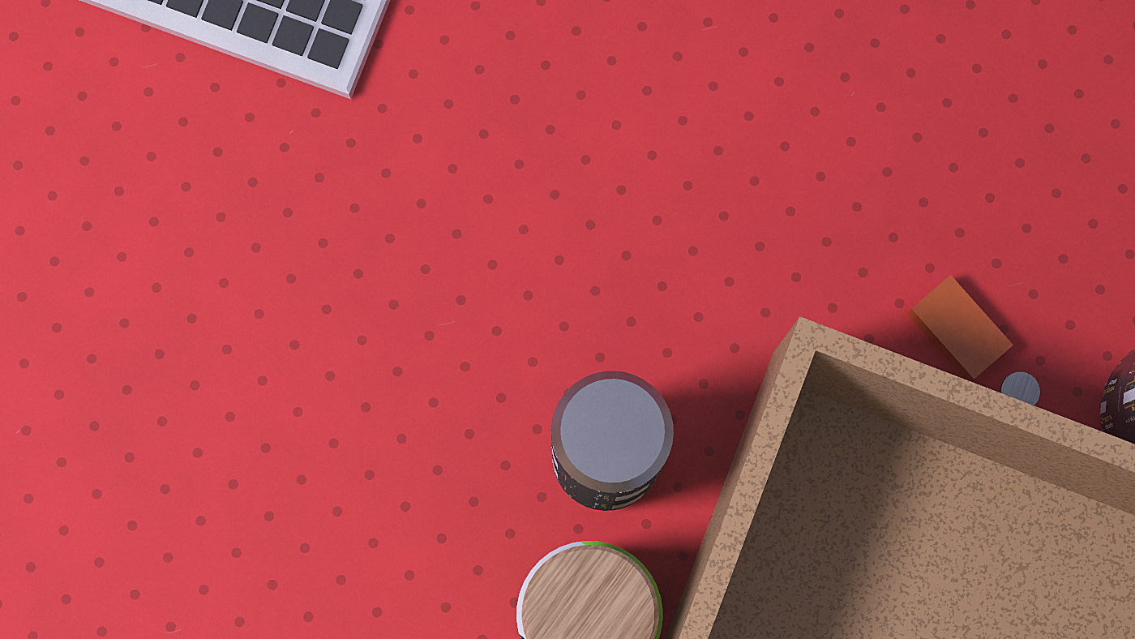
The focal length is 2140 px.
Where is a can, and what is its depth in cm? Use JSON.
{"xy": [610, 439], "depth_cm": 92.0}
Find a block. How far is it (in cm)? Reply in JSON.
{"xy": [959, 328], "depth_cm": 104.8}
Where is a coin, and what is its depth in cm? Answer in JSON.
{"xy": [1021, 388], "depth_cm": 105.7}
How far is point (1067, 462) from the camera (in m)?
0.97
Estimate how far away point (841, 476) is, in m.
1.05
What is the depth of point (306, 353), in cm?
106.0
